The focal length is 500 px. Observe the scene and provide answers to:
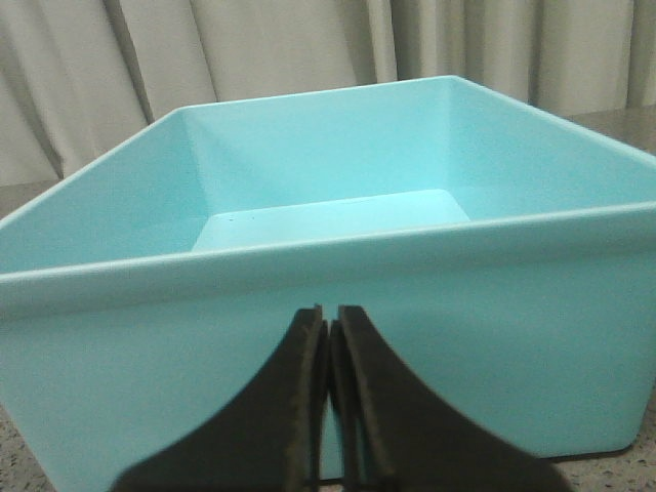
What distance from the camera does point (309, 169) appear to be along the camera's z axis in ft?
1.438

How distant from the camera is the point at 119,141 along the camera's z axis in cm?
62.7

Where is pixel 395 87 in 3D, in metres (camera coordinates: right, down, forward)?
(0.055, -0.112, 0.417)

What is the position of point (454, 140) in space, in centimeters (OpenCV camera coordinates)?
(9.9, -6.5, 39.7)

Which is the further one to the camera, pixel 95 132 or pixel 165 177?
pixel 95 132

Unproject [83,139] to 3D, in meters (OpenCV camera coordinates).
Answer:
(-0.309, -0.105, 0.638)

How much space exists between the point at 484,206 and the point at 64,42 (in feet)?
1.669

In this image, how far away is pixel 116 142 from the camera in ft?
2.057

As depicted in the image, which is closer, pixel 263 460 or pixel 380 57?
pixel 263 460

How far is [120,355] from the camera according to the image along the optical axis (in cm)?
15.2

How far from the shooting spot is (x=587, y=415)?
171 mm

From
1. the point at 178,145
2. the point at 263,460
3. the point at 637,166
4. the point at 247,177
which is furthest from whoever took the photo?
the point at 247,177

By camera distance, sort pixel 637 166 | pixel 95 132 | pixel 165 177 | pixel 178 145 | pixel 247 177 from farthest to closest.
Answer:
pixel 95 132
pixel 247 177
pixel 178 145
pixel 165 177
pixel 637 166

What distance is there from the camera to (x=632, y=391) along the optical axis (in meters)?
0.167

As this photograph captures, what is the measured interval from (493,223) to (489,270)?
1.5 centimetres

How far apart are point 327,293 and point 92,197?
0.159 meters

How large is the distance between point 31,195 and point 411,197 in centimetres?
44.8

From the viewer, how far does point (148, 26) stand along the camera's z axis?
0.573 metres

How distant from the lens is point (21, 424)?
0.164m

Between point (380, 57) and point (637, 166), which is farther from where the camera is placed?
point (380, 57)

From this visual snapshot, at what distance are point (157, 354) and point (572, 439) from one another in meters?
0.143

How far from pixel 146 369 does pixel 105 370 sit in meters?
0.012

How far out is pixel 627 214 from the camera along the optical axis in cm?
13.8
